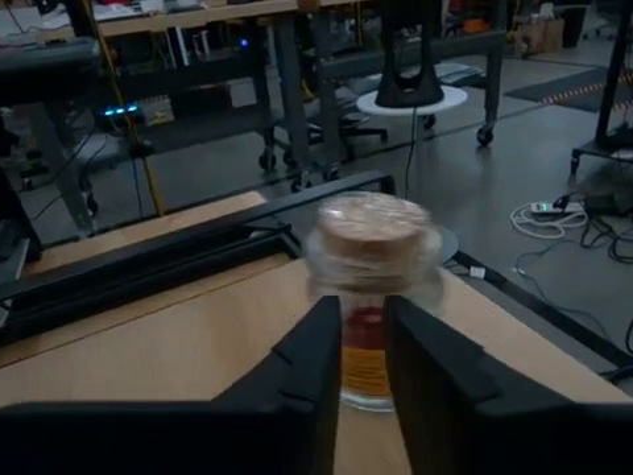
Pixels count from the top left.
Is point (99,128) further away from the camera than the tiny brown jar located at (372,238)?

yep

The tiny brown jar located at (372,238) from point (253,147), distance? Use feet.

10.6 feet

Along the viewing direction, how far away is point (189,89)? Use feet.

8.3 feet

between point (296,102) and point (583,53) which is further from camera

point (583,53)

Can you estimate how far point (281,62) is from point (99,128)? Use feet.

3.7 feet

